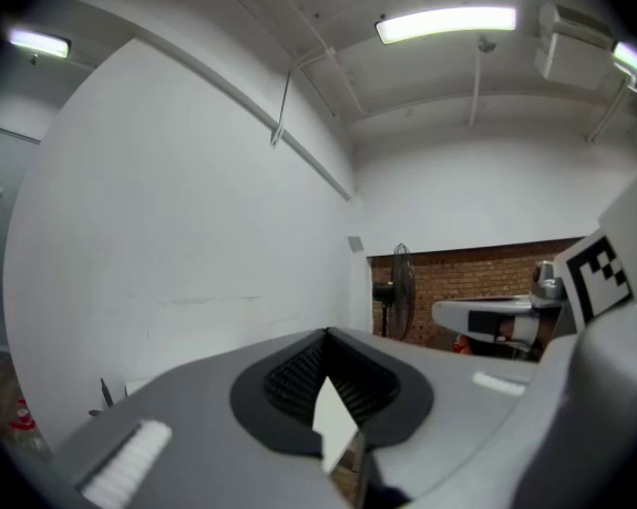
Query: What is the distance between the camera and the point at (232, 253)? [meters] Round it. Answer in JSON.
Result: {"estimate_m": 0.7}
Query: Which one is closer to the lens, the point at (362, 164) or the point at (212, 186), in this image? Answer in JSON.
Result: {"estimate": "point at (212, 186)"}
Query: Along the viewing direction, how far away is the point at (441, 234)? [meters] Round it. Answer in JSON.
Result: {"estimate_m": 1.6}
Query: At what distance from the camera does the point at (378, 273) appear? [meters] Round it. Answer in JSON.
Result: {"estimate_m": 2.0}
